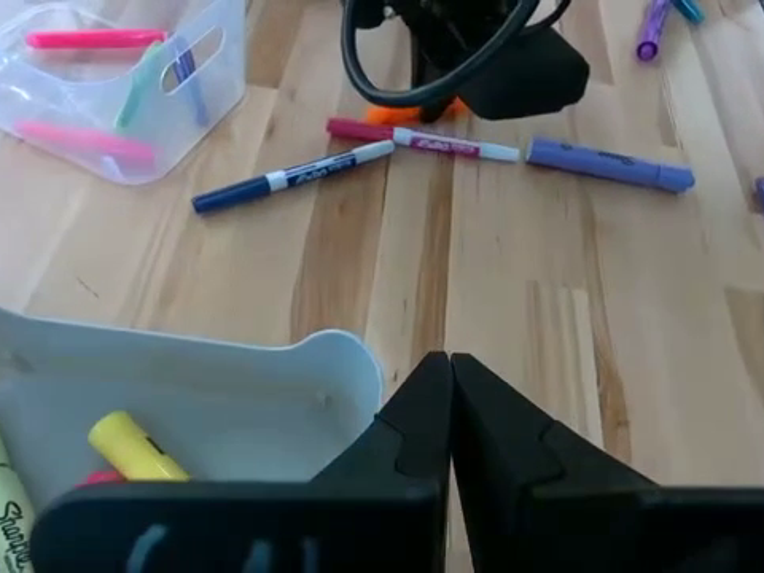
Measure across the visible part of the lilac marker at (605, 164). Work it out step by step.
Real span ≈ 12.1 cm
Opposite edges: (528, 149), (692, 182)
Apparent span = √((692 - 528)² + (182 - 149)²) = 167 px
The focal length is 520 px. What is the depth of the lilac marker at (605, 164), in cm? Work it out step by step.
Depth = focal length × real span / apparent span = 520 × 12.1 / 167 = 37.7 cm
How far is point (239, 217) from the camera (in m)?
0.314
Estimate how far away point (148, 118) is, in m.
0.297
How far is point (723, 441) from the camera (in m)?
0.280
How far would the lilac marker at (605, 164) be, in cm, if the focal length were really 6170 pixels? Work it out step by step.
Depth = focal length × real span / apparent span = 6170 × 12.1 / 167 = 447.0 cm
